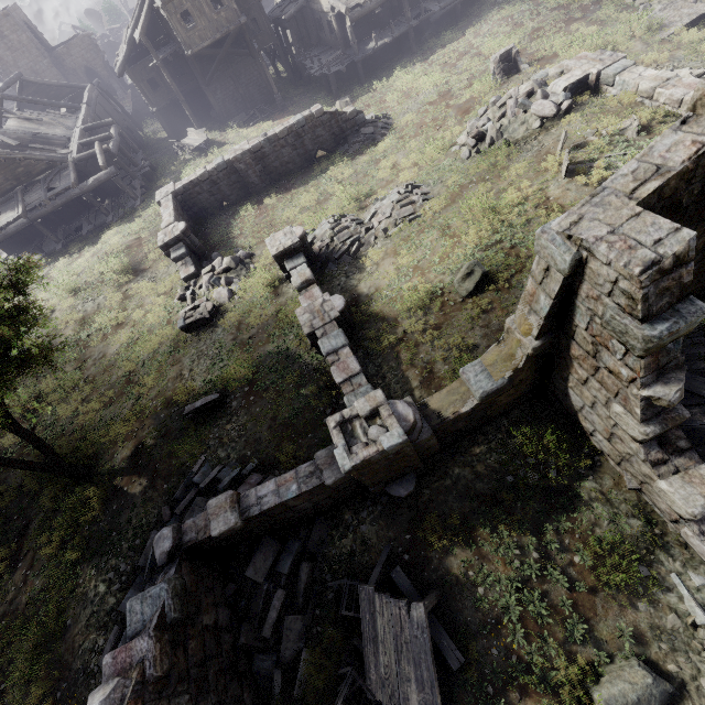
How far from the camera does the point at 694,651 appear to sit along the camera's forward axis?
18.3 feet

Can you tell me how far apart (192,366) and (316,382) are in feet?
18.3

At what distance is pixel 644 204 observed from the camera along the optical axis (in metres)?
4.61

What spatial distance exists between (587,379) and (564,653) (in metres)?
4.68

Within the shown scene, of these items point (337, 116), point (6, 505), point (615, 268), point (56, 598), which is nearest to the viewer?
point (615, 268)

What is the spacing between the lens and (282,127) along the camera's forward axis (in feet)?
66.2

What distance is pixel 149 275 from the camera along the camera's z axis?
776 inches

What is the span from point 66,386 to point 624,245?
65.6 ft

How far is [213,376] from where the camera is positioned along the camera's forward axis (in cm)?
1342

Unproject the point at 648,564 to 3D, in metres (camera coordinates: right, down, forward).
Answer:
(5.26, 3.77, 6.27)

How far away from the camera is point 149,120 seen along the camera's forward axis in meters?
40.1

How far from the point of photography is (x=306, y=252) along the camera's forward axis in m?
14.6

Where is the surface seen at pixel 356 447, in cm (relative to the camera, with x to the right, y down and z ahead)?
(7, 184, 679)

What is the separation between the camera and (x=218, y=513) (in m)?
7.46

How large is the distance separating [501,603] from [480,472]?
2.49 meters

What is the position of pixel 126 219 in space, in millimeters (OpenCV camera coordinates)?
(-15663, -9185, 24391)

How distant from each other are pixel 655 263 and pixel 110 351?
1941 centimetres

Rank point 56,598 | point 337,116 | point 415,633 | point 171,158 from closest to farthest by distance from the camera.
1. point 415,633
2. point 56,598
3. point 337,116
4. point 171,158

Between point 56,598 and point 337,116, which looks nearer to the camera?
point 56,598

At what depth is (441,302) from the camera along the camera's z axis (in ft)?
37.8

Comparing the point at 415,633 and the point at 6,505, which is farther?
the point at 6,505

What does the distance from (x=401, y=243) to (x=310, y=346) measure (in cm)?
553

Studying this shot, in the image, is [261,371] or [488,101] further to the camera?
[488,101]
